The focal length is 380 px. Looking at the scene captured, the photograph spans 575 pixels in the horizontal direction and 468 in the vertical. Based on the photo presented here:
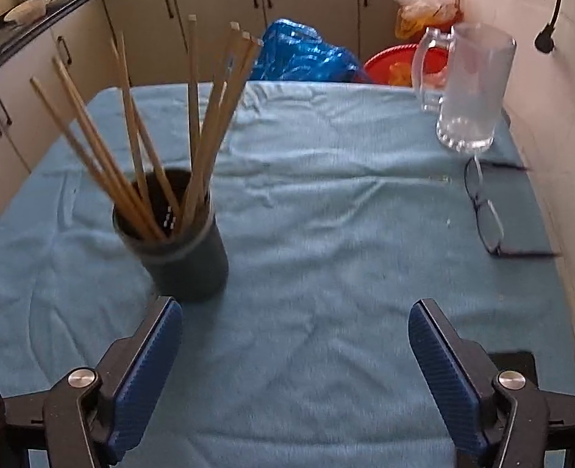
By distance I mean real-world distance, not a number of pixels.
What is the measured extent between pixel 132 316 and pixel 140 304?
1.5 centimetres

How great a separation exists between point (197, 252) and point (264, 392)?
0.408 feet

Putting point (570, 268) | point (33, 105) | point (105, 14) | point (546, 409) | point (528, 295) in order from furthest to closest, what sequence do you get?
point (105, 14) → point (33, 105) → point (570, 268) → point (528, 295) → point (546, 409)

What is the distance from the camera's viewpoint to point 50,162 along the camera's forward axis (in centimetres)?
49.5

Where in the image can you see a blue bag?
(302, 54)

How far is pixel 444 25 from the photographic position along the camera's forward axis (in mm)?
965

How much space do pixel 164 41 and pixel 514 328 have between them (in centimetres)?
163.2

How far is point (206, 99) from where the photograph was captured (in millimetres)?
553

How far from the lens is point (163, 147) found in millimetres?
485

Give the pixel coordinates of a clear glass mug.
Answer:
[473, 93]

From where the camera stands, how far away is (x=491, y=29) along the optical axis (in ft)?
1.17

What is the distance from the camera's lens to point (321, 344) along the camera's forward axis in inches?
12.00

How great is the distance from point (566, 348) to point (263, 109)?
484 millimetres

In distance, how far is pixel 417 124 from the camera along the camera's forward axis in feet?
1.55

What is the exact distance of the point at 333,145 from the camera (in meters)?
0.46

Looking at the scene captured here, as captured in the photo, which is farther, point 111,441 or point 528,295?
point 528,295

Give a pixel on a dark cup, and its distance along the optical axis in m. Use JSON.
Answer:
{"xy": [180, 255], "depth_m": 0.277}

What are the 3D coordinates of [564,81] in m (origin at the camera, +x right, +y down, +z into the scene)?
(0.448, -0.236, 0.445)

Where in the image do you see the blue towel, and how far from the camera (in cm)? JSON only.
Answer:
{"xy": [333, 221], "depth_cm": 38.3}

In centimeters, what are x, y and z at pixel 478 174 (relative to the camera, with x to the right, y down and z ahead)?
(22.5, -6.6, 39.5)

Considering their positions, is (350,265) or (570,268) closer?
(350,265)
